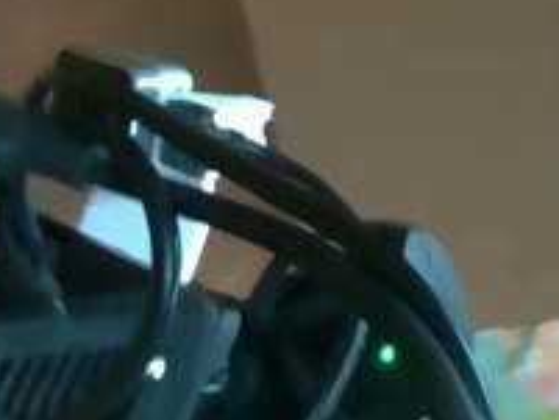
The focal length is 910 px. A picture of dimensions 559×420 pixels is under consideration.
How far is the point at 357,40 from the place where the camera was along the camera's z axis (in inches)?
35.99

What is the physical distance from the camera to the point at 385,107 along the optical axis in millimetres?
926

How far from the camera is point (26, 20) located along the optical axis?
63.6 centimetres

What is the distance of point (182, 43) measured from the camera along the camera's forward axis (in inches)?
32.31

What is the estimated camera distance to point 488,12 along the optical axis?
0.86 meters

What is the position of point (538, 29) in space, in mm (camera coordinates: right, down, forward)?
(251, -177, 851)

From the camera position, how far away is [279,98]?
3.161 ft

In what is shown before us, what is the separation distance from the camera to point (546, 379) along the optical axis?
2542mm

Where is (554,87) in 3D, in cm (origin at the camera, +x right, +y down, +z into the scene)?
(27.1, -12.2, 86.2)

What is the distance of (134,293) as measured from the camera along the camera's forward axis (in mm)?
267

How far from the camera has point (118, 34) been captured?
0.73m

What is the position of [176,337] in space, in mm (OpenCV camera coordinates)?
(-26, 35, 262)
